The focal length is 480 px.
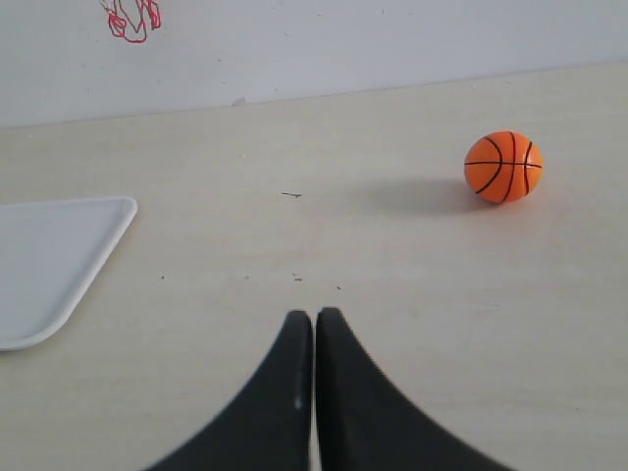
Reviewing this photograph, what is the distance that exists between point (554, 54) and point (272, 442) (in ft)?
2.272

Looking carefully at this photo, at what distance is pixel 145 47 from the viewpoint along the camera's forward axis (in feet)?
2.168

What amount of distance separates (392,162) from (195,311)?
254mm

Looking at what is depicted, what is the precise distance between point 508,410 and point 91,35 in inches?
25.97

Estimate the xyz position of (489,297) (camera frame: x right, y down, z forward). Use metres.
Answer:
(0.120, 0.056, 0.331)

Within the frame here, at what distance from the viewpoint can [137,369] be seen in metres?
0.326

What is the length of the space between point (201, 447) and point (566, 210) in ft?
1.305

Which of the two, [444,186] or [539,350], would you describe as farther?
[444,186]

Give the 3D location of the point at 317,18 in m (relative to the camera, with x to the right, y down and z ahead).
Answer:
(0.006, -0.255, 0.626)

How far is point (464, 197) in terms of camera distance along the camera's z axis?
1.410 ft

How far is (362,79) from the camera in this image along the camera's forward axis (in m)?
0.671

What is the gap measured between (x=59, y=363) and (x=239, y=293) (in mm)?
131

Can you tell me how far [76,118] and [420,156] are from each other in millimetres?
534

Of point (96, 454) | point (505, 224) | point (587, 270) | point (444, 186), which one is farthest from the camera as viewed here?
point (444, 186)

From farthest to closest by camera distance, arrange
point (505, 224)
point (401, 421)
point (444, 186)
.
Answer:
point (444, 186), point (505, 224), point (401, 421)

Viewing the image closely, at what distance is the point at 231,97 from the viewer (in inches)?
27.61

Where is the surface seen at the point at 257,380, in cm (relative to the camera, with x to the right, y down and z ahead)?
(-1.0, 2.8, 8.4)

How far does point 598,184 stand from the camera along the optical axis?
415 millimetres

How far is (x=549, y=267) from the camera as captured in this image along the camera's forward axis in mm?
347

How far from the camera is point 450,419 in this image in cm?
26.5

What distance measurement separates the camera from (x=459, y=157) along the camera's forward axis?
491 mm

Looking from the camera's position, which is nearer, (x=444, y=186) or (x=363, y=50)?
(x=444, y=186)

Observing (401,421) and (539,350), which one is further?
(539,350)
